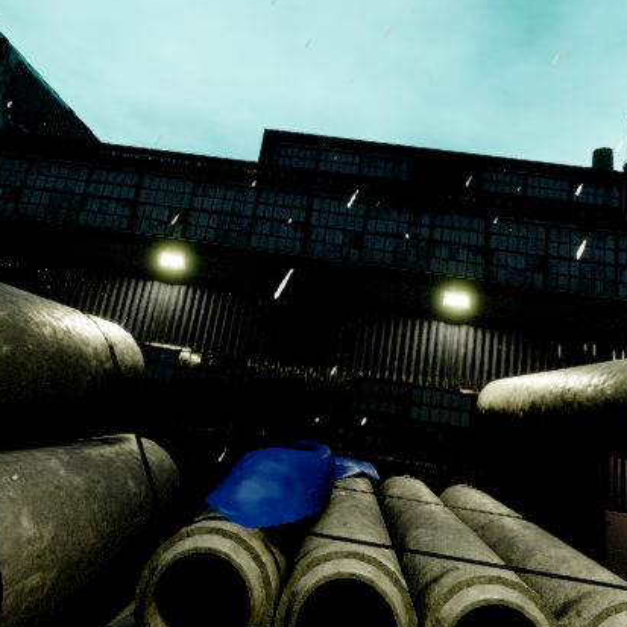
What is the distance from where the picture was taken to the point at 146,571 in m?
3.95

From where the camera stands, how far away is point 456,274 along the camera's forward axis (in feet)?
33.2

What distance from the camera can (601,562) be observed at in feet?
29.1

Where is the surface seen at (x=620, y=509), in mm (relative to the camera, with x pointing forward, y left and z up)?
(10840, -6791, -4285)

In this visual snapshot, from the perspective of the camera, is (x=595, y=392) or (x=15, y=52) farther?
(x=15, y=52)

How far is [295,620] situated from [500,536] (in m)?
3.24

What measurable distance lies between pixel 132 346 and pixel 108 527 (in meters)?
3.27

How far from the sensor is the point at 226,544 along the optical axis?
3.90 metres

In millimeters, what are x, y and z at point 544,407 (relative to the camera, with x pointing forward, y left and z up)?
(6311, -3004, -1199)

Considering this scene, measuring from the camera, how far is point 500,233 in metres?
10.2

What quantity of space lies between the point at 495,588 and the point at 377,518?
196 cm

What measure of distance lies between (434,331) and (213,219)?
5335mm

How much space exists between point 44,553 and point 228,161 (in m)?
8.24

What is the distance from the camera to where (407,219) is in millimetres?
10393

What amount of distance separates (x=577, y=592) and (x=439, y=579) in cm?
115

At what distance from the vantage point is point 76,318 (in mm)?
6718

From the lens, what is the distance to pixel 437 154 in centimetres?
1368

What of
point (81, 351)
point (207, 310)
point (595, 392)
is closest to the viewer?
point (595, 392)

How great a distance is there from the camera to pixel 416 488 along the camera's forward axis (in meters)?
7.71

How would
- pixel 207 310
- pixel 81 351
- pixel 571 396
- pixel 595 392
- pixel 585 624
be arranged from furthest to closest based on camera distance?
pixel 207 310 → pixel 81 351 → pixel 571 396 → pixel 595 392 → pixel 585 624

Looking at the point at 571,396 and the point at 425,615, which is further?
the point at 571,396

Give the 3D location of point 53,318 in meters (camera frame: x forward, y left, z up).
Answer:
(6.05, 3.15, -0.03)

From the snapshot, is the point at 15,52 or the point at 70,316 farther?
the point at 15,52
